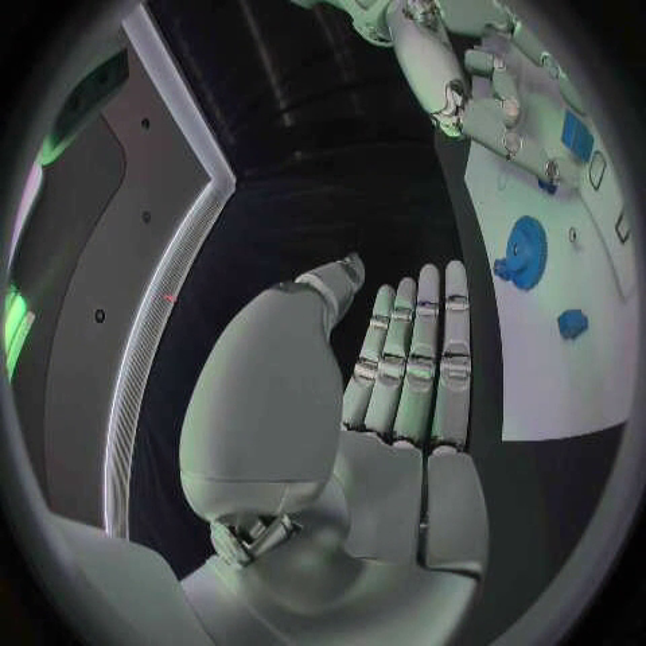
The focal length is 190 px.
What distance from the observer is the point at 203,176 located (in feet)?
4.388

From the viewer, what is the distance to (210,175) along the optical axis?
1391mm

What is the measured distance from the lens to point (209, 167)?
1349 mm
